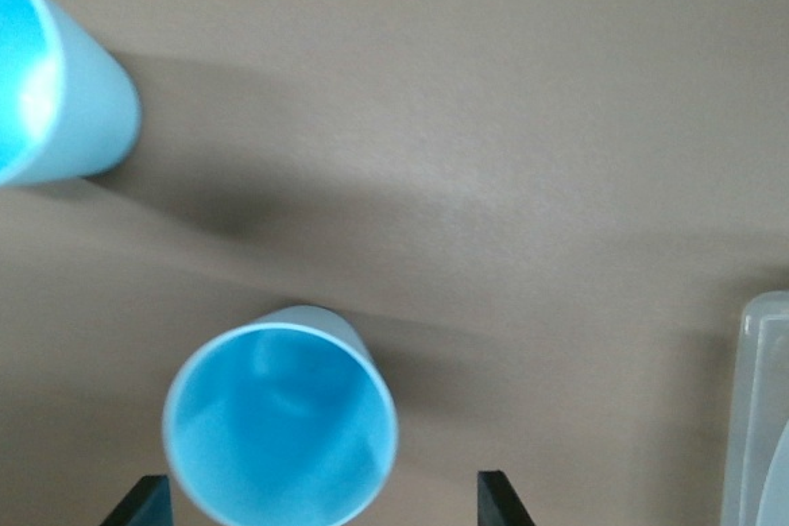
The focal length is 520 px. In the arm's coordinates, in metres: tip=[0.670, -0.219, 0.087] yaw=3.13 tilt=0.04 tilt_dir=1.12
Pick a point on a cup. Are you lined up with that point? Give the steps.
Cup: pixel (281, 416)
Going straight down, the gripper lands at: (340, 379)
Gap right in the picture ≈ -0.029 m
Gap up in the picture ≈ -0.015 m
Picture right, in the arm's axes = (cos(yaw), sin(yaw)) = (cos(3.13), sin(3.13)) = (-1.000, 0.012)
Picture up, in the arm's axes = (-sin(yaw), cos(yaw)) = (-0.012, -1.000)
Move = gap right × picture right + gap up × picture up = -0.029 × (-1.000, 0.012) + (-0.015) × (-0.012, -1.000) = (0.029, 0.015) m
Target = tip + move = (0.670, -0.219) + (0.029, 0.015) = (0.699, -0.204) m
Distance to move = √(0.029² + 0.015²) = 0.033 m
Lined up (within 0.02 m)? 0.033 ≥ 0.02, so no
